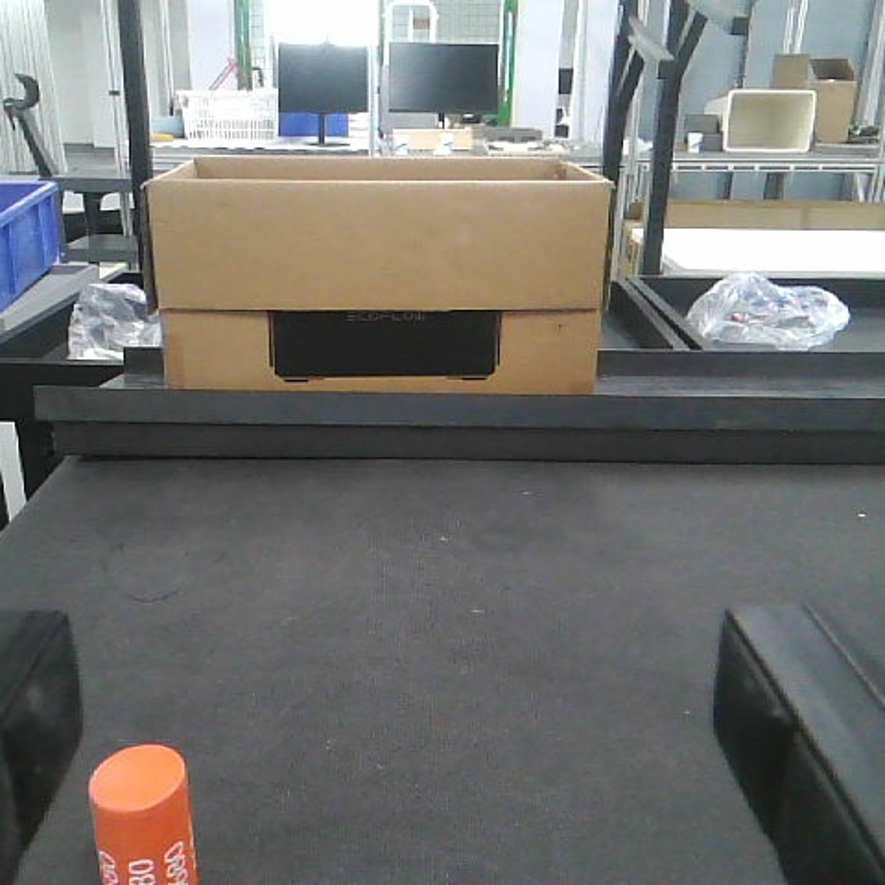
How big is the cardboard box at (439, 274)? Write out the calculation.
Physical size: about 45.4 cm
Endpoints: (154, 272), (604, 276)
Size in the image = sqrt((604 - 154)^2 + (276 - 272)^2) = 450 px
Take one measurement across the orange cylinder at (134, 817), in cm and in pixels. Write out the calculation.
Physical size: about 4.3 cm
Endpoints: (95, 822), (189, 812)
Size in the image = sqrt((189 - 95)^2 + (822 - 812)^2) = 95 px
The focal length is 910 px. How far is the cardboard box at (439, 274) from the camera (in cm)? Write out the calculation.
Distance from the camera = focal length * physical size / size in the image = 910 * 45.4 / 450 = 91.8 cm
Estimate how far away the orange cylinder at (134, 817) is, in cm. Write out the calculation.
Distance from the camera = focal length * physical size / size in the image = 910 * 4.3 / 95 = 41.2 cm
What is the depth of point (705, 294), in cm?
192.3
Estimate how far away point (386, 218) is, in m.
0.91
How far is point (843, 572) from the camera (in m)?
0.78
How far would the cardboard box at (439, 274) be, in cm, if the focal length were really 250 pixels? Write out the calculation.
Distance from the camera = focal length * physical size / size in the image = 250 * 45.4 / 450 = 25.2 cm
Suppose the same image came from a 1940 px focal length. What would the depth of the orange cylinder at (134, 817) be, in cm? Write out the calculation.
Distance from the camera = focal length * physical size / size in the image = 1940 * 4.3 / 95 = 87.8 cm
